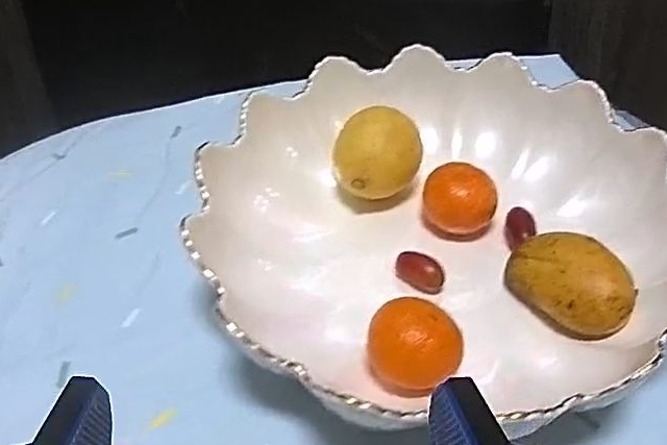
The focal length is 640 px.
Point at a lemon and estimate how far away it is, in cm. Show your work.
Pixel: (378, 144)
Endpoints: (377, 105), (377, 200)
Span in the image = 200 - 105 = 95 px
Actual span: about 5.7 cm
Distance = focal length * actual span / span in the image = 640 * 5.7 / 95 = 38.4 cm
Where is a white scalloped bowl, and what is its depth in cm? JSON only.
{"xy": [297, 266], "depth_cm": 36.2}
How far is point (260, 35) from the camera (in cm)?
65.5
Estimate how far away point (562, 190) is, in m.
0.377
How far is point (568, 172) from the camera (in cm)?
37.6
